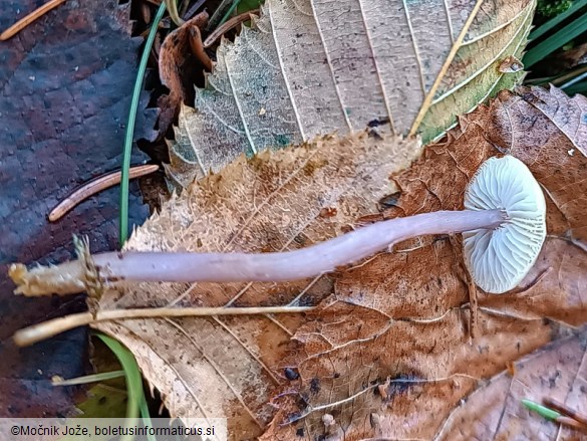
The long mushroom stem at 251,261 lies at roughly 12.2 centimetres from the camera.
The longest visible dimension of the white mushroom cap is 2.0 centimetres.
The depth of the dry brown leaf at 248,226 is 12.7 centimetres.
